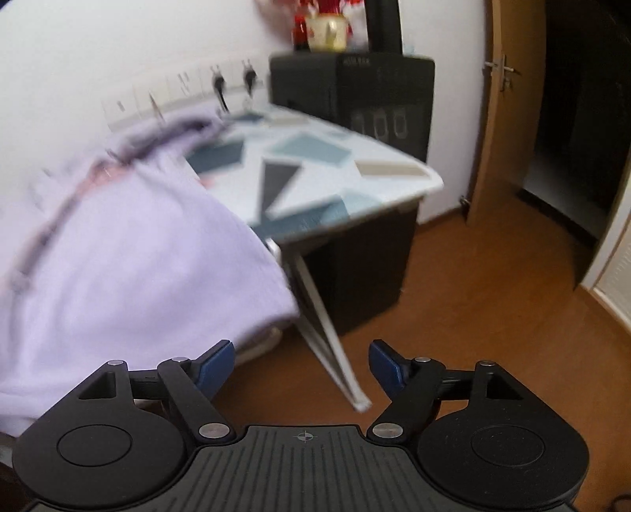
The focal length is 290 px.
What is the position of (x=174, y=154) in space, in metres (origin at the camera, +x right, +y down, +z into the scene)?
(-0.195, -0.179, 0.400)

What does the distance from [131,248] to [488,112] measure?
159.4 centimetres

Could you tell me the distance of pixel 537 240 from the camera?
1389 millimetres

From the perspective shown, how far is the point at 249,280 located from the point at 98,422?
0.516 feet

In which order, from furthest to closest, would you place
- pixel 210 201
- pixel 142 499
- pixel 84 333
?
1. pixel 210 201
2. pixel 84 333
3. pixel 142 499

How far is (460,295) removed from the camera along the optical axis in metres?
1.14

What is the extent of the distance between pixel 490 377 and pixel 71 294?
0.939ft

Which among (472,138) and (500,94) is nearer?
(500,94)

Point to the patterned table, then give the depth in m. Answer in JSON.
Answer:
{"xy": [316, 166], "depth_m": 0.351}

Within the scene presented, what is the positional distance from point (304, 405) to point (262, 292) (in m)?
0.78

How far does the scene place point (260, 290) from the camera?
200 millimetres

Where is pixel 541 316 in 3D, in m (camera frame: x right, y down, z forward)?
(1.071, 0.201, 1.000)

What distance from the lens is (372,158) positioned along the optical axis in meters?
0.37

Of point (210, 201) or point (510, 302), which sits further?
point (510, 302)

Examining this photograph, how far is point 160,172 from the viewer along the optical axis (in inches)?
12.54

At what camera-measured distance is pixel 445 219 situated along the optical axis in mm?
1537

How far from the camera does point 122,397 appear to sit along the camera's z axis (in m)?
0.06

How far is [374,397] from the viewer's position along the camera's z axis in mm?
863
